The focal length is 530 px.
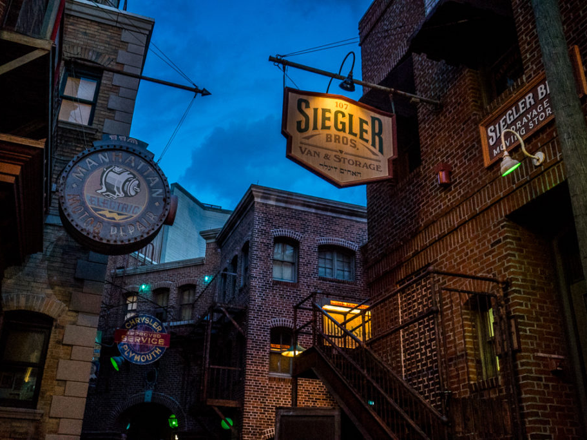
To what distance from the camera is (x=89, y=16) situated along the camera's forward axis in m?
12.6

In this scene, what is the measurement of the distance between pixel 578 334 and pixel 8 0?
26.9 ft

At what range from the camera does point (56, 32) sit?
7.62m

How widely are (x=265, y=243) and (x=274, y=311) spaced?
2.62m

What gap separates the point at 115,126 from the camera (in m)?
11.7

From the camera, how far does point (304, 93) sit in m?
8.34

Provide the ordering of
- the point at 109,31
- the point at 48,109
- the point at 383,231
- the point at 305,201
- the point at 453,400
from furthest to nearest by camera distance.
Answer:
the point at 305,201
the point at 109,31
the point at 383,231
the point at 48,109
the point at 453,400

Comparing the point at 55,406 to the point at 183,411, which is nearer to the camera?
the point at 55,406

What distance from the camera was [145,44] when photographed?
1286 centimetres

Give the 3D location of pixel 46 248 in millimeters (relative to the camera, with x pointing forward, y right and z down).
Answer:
(10037, -4700, 539)

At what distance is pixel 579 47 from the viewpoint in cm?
632

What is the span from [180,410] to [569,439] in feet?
65.1

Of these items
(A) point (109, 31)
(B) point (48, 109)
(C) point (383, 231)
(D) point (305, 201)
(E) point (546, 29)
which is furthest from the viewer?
(D) point (305, 201)

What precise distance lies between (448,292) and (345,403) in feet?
7.20

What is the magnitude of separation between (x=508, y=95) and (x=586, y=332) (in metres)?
3.24

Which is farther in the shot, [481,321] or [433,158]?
[433,158]

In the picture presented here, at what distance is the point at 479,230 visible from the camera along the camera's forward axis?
24.1ft

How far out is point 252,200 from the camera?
20.9m

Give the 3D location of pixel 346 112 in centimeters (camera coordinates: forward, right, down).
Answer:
(842, 83, -169)

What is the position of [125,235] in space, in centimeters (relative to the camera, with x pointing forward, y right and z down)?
(874, -276, 25)

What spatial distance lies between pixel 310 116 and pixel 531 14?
326 cm

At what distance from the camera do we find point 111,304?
27.9m
